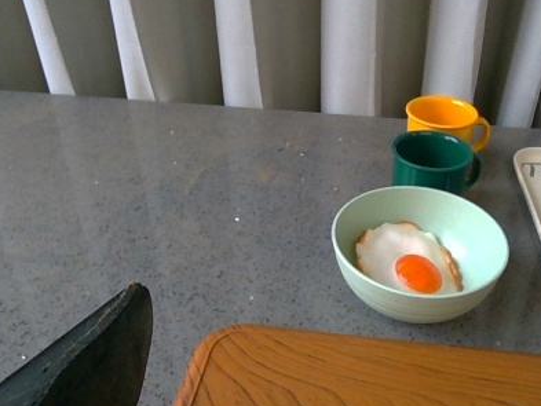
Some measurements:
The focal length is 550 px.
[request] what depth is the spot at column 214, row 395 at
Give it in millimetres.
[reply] 346 millimetres
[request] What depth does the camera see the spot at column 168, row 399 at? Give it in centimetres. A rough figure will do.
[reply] 36 centimetres
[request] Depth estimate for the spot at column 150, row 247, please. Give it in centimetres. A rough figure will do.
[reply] 49 centimetres
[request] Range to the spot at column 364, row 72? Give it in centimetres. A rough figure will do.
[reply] 66 centimetres
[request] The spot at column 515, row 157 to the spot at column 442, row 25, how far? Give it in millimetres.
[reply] 177 millimetres
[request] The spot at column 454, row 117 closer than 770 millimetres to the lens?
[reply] yes
